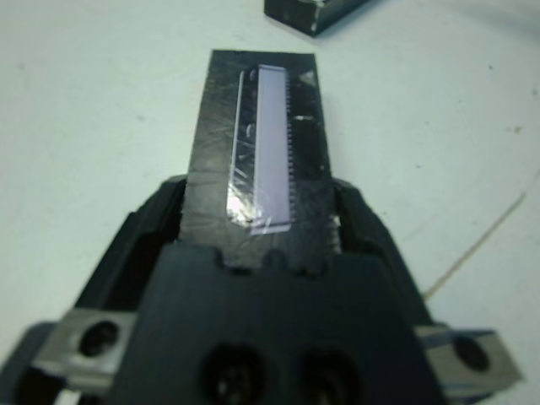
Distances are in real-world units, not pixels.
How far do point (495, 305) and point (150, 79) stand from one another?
20.2 cm

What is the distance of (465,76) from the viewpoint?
0.516ft

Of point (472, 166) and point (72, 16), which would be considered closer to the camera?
point (472, 166)

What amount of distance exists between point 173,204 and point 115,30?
17.1cm

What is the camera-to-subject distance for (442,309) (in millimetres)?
92

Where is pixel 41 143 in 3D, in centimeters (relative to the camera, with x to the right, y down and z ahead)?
(-11.1, -3.1, 12.8)

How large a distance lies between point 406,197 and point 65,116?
0.598ft

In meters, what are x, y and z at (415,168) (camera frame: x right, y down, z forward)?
(0.079, -0.017, 0.123)

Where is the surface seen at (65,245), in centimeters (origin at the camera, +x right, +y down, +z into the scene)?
(-7.8, 1.7, 10.2)

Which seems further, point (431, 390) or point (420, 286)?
point (420, 286)

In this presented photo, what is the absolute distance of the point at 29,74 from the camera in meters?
0.155

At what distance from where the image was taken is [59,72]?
0.510 feet

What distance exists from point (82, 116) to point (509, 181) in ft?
0.736

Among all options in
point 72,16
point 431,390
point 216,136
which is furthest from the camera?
point 72,16

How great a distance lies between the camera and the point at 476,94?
149 millimetres

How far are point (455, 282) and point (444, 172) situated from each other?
5.4 cm

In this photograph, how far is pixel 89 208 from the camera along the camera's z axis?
0.111 metres

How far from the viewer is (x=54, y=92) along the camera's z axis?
0.147m

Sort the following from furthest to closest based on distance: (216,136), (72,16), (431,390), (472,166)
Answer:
(72,16) > (472,166) > (216,136) > (431,390)

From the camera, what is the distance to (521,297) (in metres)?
0.094

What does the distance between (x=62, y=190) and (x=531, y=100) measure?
272mm

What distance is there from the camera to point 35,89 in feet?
0.485

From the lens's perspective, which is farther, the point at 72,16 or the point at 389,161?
the point at 72,16
